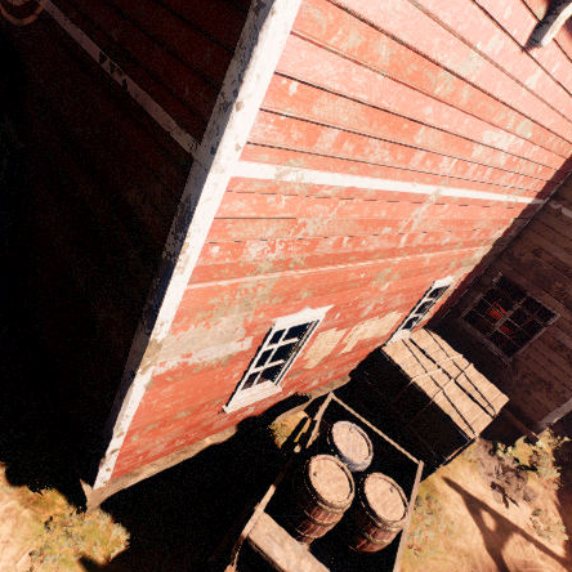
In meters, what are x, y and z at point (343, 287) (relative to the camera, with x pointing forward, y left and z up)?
(5.07, -0.67, -0.02)

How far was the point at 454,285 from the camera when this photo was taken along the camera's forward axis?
8523 millimetres

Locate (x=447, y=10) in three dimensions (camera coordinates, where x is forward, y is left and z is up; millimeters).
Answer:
(2899, -1103, 1902)

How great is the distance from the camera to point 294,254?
3806 millimetres

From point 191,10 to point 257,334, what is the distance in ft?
9.77

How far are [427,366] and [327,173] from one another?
233 inches

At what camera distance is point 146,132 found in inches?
117

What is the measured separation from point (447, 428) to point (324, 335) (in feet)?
10.6

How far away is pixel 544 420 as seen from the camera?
9273mm

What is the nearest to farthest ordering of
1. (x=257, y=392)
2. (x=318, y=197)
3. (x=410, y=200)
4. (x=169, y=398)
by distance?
(x=318, y=197), (x=169, y=398), (x=410, y=200), (x=257, y=392)

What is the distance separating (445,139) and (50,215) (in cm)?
435

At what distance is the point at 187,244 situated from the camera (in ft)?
9.11

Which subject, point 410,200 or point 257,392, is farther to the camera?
point 257,392

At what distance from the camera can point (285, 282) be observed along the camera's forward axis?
13.3ft

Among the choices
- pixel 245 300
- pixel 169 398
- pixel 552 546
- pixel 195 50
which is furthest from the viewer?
pixel 552 546

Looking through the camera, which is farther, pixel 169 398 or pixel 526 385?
pixel 526 385

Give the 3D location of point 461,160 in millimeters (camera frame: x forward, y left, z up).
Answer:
(4742, -1941, 1409)

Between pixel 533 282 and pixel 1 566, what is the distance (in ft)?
33.1

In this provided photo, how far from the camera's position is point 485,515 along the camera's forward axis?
8.35 m

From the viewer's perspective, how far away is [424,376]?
7.83 metres

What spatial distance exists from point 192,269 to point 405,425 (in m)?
6.18

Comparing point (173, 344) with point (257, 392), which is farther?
point (257, 392)

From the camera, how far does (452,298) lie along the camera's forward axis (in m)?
9.24
